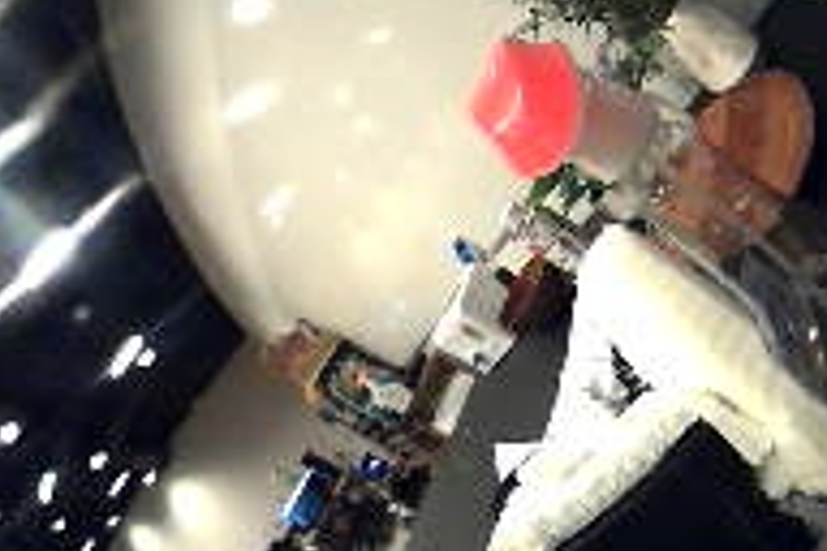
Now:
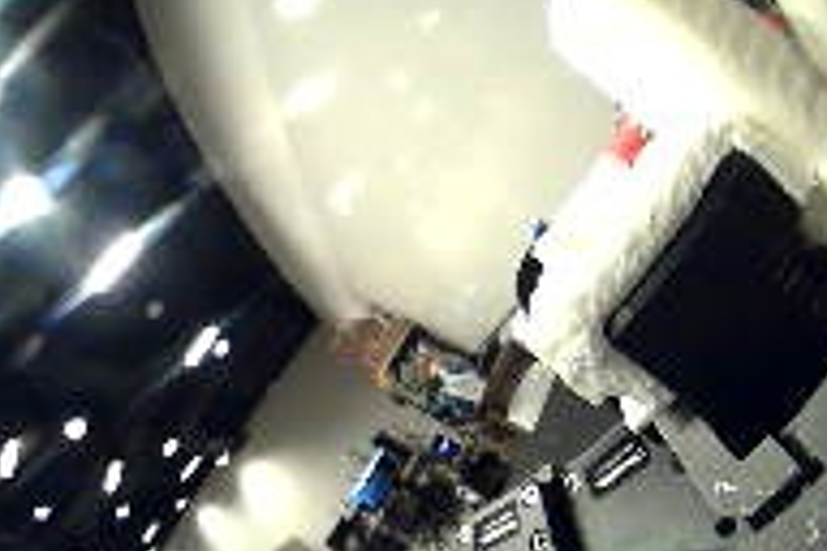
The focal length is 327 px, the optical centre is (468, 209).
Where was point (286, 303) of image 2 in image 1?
[212, 314]
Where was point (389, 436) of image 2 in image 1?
[318, 456]
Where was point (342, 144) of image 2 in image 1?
[282, 156]
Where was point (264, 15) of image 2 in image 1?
[220, 15]
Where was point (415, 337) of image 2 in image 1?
[343, 352]
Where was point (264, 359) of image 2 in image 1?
[190, 371]
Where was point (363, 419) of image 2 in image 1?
[290, 440]
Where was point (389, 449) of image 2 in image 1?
[319, 469]
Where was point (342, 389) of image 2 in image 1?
[268, 407]
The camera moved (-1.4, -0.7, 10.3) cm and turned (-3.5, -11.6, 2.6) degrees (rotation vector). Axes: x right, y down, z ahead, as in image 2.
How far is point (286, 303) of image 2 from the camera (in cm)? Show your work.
Same point in image 1: (212, 314)
Lens distortion: too large to triangulate
Estimated depth ≈ 488.3 cm
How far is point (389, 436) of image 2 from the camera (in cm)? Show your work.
Same point in image 1: (318, 456)
Lens distortion: too large to triangulate
Estimated depth ≈ 441.0 cm
